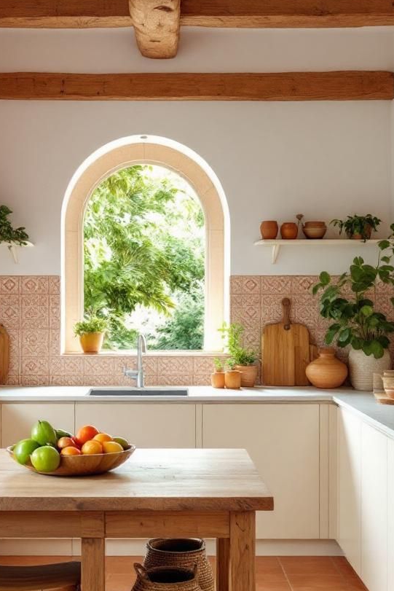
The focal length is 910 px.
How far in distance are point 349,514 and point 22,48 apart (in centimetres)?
337

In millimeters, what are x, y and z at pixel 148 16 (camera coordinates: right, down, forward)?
(-248, -1420, 4588)

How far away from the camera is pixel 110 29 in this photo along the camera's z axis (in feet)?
18.1

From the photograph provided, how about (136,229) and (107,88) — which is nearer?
(107,88)

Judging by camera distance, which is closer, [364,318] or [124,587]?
[124,587]

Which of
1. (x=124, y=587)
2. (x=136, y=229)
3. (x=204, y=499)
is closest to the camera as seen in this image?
(x=204, y=499)

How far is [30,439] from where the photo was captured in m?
3.10

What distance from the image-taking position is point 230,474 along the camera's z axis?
3.14 metres

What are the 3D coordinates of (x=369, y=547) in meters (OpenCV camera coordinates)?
(0.83, 1.21, 4.37)

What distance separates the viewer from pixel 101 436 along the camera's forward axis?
3.13 meters

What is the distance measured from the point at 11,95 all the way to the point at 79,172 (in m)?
0.63

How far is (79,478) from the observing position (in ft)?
10.0

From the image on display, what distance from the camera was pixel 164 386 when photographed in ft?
18.7

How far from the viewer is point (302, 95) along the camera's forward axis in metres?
5.61

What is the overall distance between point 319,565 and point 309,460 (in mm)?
570

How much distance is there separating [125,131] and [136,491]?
325 centimetres

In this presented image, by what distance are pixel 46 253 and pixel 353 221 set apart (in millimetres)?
1903

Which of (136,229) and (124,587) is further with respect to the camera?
(136,229)

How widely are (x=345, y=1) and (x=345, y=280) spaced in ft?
5.48

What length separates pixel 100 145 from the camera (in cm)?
565

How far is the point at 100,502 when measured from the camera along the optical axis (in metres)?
2.77

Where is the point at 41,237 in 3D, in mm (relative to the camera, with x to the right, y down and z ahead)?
(-976, -360, 5647)

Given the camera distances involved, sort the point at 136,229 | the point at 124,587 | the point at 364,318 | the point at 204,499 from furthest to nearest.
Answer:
the point at 136,229 > the point at 364,318 > the point at 124,587 > the point at 204,499
